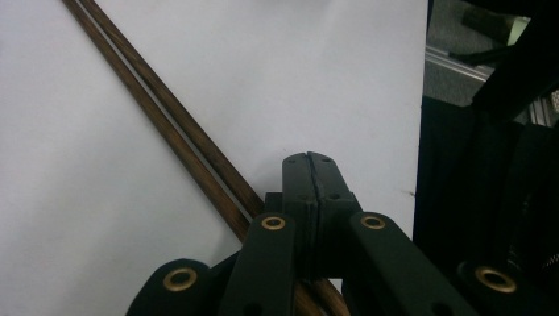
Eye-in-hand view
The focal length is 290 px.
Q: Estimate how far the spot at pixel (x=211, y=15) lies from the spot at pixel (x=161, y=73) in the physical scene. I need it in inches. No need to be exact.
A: 2
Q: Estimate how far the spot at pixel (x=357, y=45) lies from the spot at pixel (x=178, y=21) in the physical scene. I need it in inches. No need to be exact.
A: 4
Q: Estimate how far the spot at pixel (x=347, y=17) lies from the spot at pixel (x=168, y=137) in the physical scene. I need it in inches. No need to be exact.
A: 5
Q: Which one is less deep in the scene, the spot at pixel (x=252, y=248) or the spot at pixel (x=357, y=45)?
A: spot at pixel (x=252, y=248)
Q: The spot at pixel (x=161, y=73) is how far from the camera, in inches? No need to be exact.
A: 5
